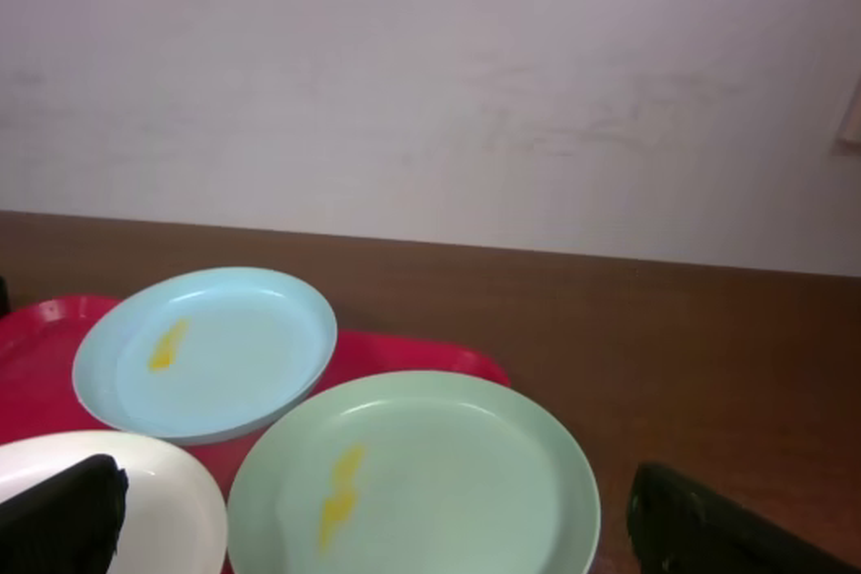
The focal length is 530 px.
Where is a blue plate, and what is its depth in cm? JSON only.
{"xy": [202, 358], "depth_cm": 40.1}
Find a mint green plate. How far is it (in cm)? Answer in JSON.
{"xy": [415, 482], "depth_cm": 29.8}
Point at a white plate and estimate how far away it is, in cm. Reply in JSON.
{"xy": [173, 530], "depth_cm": 27.4}
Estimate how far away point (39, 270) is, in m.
0.56
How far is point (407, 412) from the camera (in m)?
0.34
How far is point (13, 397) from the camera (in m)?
0.37
